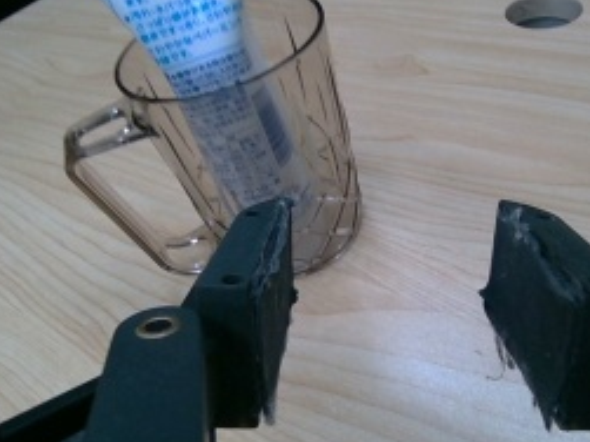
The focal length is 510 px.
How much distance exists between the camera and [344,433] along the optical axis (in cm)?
17.7

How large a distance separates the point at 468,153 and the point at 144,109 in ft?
0.531

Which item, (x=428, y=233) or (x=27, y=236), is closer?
(x=428, y=233)

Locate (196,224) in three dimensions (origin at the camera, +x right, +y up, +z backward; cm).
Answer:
(-5.1, -0.2, -27.4)

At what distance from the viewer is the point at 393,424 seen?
17.5 cm

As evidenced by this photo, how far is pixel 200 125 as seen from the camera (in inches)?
6.54

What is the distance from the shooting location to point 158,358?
6.3 centimetres

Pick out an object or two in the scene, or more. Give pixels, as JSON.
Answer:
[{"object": "clear plastic mug", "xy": [243, 165]}]

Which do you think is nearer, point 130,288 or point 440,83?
point 130,288

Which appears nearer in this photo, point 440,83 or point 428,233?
point 428,233

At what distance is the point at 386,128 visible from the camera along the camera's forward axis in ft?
0.941

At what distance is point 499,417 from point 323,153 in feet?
0.367

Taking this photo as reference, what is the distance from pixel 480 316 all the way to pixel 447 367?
0.025 metres

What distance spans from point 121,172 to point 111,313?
0.362ft

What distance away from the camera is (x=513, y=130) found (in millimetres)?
258

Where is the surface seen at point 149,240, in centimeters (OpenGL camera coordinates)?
(-6.1, -0.8, -22.4)

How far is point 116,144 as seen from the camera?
0.184 m

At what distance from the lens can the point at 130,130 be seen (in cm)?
18.3
